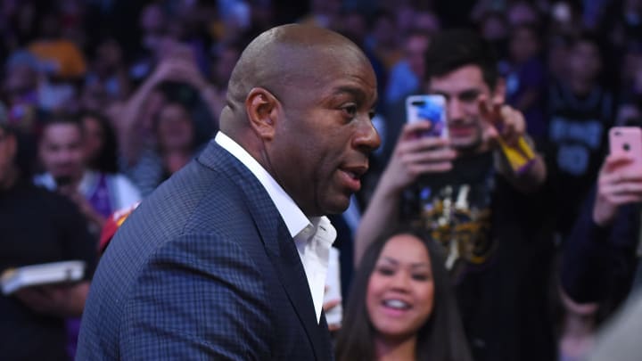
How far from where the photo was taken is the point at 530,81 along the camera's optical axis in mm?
7312

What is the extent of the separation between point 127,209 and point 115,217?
78 millimetres

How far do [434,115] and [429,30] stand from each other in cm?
441

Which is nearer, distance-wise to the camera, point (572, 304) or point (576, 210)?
point (572, 304)

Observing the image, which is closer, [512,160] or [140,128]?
[512,160]

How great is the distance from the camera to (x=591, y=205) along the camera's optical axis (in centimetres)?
343

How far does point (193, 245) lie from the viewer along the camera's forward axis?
153cm

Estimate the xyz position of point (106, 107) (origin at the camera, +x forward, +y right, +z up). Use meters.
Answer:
(8.14, -1.72, 0.59)

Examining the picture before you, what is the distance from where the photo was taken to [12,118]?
661cm

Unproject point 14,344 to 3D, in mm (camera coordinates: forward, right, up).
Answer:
(3850, -1163, -623)

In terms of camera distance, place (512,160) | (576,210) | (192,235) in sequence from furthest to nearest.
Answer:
(576,210)
(512,160)
(192,235)

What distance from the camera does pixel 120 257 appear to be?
5.35 feet

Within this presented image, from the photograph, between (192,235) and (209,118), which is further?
(209,118)

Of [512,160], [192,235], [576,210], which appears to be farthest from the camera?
[576,210]

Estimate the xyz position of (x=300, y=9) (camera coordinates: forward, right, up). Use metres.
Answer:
(10.63, -0.22, 1.80)

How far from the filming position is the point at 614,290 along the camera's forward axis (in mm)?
3561

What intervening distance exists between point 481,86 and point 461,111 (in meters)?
0.13

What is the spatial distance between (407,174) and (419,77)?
4.01 metres

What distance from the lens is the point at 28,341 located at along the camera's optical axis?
12.7 ft

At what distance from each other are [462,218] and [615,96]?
3258 mm

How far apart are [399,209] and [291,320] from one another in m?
2.21

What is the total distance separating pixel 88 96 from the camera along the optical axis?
8.63 metres

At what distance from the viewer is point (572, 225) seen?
4.89 meters
